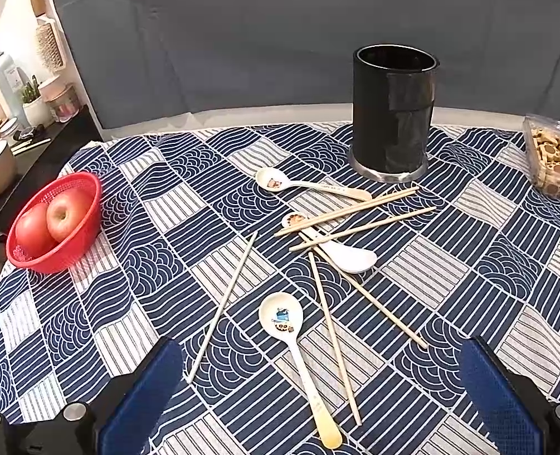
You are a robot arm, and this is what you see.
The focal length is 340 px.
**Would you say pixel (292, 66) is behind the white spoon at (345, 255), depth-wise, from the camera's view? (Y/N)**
Y.

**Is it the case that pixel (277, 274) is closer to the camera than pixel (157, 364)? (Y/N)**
N.

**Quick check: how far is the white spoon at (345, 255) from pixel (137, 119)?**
55 centimeters.

